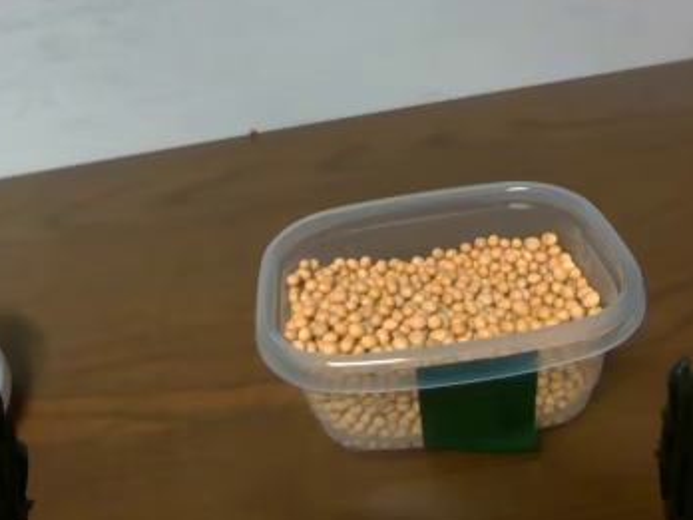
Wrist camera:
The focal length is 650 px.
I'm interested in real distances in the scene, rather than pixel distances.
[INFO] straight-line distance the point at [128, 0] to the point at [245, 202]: 0.209 m
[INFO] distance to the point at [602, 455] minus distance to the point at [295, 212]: -0.204 m
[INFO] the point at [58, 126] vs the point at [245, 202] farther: The point at [58, 126]
